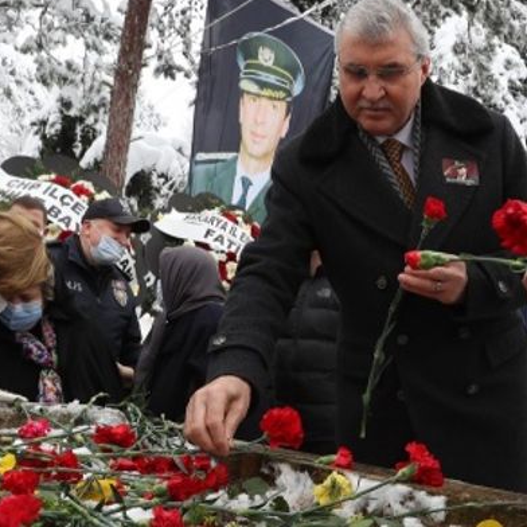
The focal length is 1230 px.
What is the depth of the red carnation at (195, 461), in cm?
231.8
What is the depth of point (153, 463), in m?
2.363
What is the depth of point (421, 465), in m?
1.988
